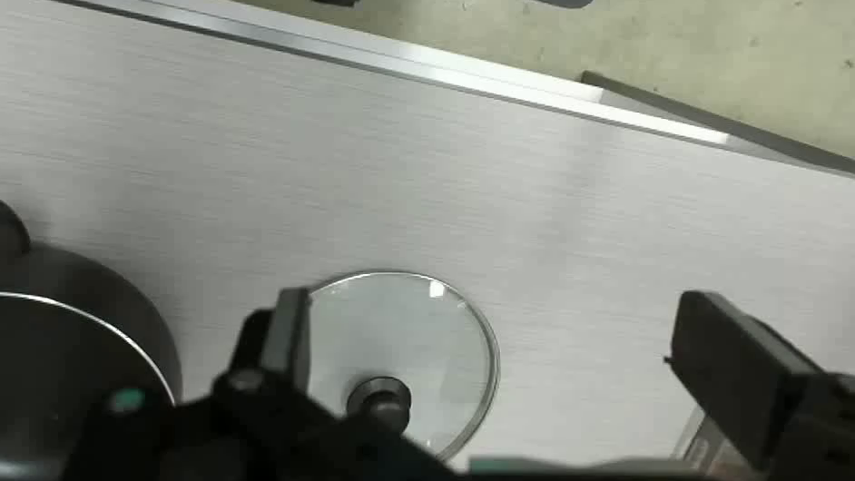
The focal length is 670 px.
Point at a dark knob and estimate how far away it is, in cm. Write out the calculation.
Position in the image: (381, 396)
Endpoints: (354, 389), (409, 410)
Apparent size = sqrt((409 - 354)^2 + (410 - 389)^2) = 59 px
True size: about 5.5 cm
Distance from the camera = focal length * true size / apparent size = 670 * 5.5 / 59 = 62.5 cm
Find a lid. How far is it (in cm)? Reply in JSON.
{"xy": [401, 329], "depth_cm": 61.4}
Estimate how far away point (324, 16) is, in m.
1.39
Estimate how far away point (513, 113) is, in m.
0.55
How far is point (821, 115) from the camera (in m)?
1.71
